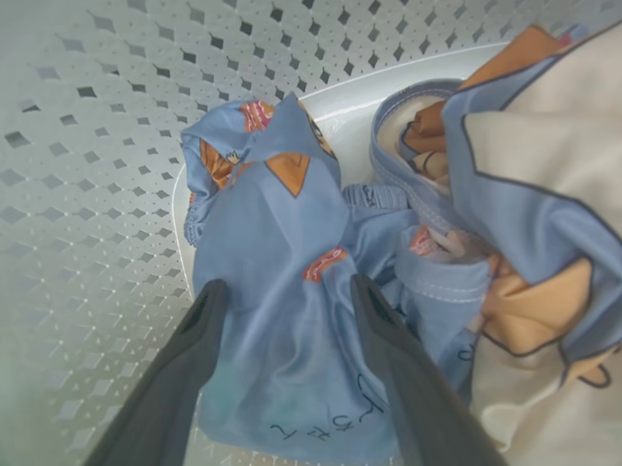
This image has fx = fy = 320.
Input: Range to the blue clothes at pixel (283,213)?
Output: 9.4 cm.
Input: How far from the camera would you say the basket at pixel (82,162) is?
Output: 10.5 cm.
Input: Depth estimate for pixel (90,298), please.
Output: 11.3 cm.
